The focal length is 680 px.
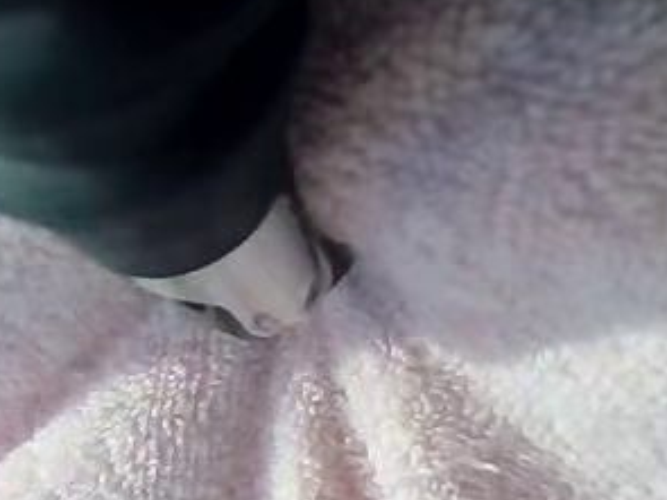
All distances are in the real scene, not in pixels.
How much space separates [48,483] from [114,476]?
0.41 inches

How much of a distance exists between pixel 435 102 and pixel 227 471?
63 millimetres

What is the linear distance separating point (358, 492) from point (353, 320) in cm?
2.6

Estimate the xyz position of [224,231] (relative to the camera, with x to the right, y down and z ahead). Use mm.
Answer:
(-13, -2, 84)

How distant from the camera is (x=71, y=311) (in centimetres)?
10.0

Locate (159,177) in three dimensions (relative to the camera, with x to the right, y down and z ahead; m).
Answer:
(-0.018, -0.008, 0.071)

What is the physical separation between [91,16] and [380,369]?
0.065 m

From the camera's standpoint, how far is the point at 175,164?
7.1 cm

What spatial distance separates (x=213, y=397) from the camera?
0.103 metres

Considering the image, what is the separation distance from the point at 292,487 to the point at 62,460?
35mm

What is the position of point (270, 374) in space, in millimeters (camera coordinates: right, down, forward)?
(-10, 19, 104)

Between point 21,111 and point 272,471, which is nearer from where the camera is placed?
point 21,111

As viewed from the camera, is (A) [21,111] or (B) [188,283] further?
(B) [188,283]

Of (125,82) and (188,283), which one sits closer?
(125,82)

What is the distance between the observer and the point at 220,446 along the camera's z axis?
0.103 m

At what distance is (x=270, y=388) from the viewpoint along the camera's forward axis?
0.340ft

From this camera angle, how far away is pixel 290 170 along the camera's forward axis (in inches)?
3.59

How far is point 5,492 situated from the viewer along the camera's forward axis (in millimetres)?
104

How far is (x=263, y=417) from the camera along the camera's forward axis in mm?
104

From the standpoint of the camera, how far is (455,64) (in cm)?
9.5

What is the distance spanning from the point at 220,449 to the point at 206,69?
6.1cm
